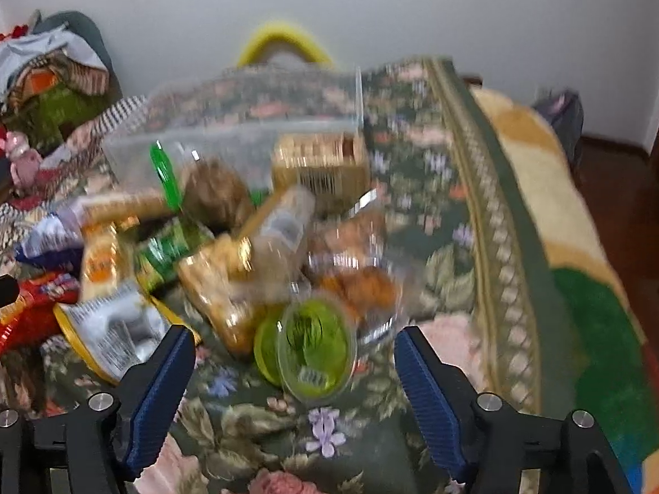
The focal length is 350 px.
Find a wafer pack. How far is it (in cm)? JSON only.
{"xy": [320, 166], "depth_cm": 25.6}
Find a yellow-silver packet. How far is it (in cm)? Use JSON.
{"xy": [111, 330], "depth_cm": 17.3}
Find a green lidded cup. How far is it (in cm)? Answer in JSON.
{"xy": [312, 349], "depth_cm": 16.6}
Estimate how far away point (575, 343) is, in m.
0.163
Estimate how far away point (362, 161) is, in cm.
25.1
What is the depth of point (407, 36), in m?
1.228
